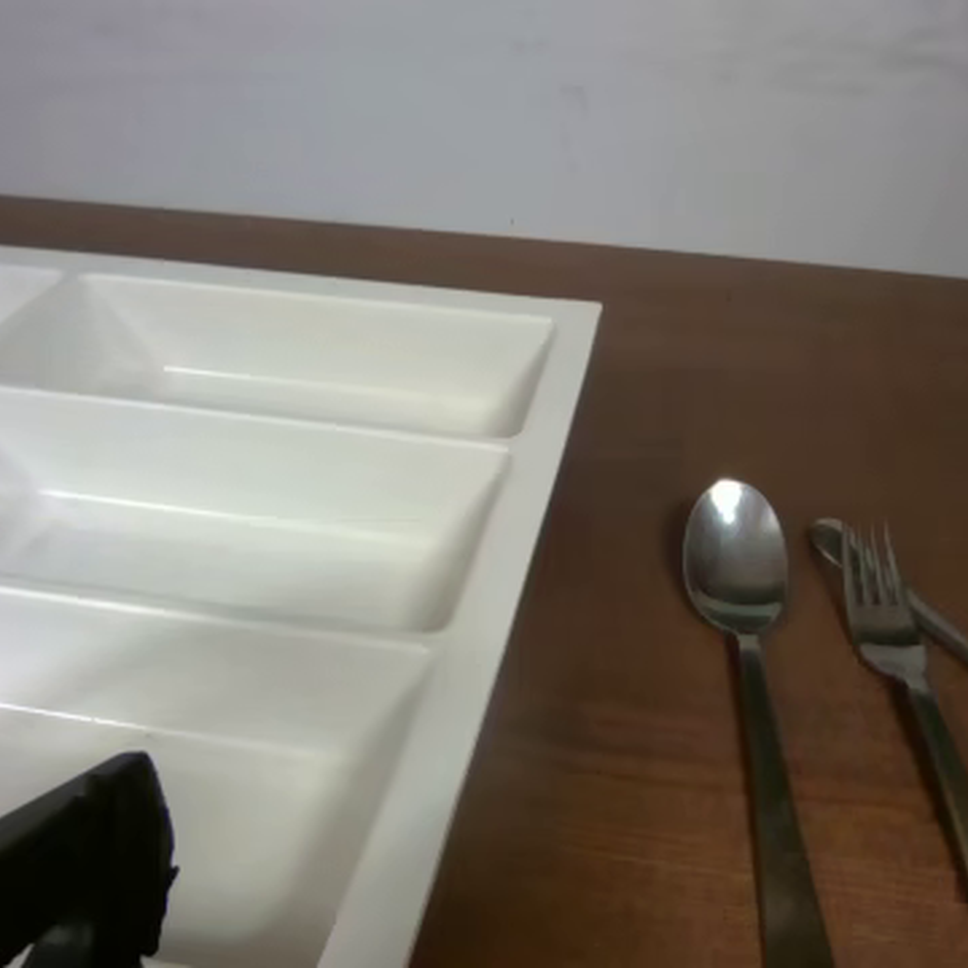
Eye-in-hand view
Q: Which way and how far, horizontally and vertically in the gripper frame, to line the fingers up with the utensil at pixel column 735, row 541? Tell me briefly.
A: Move 5.5 centimetres to the right and 8.8 centimetres down.
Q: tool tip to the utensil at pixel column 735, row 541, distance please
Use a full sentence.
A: The straight-line distance between the gripper tips and the utensil at pixel column 735, row 541 is 24.4 centimetres.
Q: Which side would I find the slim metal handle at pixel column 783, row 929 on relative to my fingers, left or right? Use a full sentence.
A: The slim metal handle at pixel column 783, row 929 is positioned to the gripper's right.
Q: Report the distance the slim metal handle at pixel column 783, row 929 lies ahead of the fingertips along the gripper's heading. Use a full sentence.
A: The fingertips would come level with the slim metal handle at pixel column 783, row 929 after a forward move of 9.4 centimetres.
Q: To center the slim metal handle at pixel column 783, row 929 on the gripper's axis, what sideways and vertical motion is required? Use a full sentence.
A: It's 5.4 centimetres to the right and 14.0 centimetres down in the gripper's frame.
